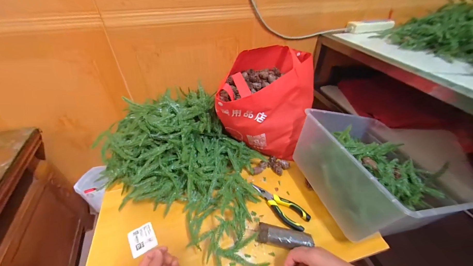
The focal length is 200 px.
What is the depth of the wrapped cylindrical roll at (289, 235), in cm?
41.1
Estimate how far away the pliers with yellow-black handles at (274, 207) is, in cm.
47.4
